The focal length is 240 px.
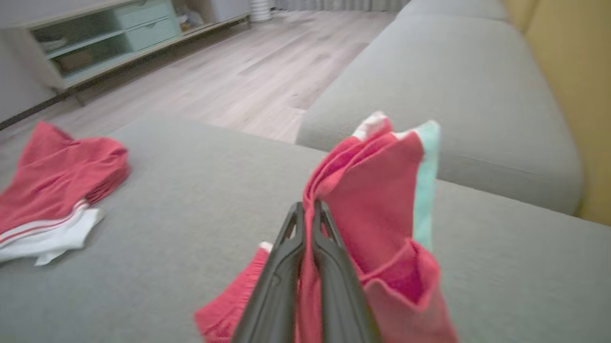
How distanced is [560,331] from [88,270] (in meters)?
0.466

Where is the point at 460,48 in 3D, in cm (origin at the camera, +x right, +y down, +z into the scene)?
(47.5, -43.8, 70.2)

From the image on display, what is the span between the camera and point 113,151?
1.163 ft

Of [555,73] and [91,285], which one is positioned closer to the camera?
[91,285]

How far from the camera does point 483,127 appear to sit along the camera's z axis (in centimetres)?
43.1

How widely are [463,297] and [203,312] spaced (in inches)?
9.10

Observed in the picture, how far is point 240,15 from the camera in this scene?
2.514 meters

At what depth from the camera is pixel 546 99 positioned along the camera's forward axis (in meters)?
0.501

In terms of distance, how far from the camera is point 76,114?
1495 millimetres

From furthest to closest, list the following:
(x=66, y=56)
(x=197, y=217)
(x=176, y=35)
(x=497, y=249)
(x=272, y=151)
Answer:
1. (x=176, y=35)
2. (x=66, y=56)
3. (x=272, y=151)
4. (x=197, y=217)
5. (x=497, y=249)

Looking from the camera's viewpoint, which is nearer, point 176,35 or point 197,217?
point 197,217

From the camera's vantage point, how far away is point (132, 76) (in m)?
1.887

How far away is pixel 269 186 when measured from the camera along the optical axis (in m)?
0.325

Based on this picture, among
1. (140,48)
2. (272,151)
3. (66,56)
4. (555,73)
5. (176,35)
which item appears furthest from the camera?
(176,35)

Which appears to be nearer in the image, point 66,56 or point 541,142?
point 541,142

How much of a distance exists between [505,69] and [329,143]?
527 mm

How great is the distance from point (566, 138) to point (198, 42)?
9.869 ft

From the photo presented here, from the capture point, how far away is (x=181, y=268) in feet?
0.812

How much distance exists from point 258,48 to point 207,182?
2.248 m

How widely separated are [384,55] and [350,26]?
2212 mm

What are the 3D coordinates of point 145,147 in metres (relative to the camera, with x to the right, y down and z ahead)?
(-0.296, -0.080, 0.430)

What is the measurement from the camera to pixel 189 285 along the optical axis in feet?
0.767

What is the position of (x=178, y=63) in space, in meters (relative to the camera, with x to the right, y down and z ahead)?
(-1.118, -1.124, 2.034)
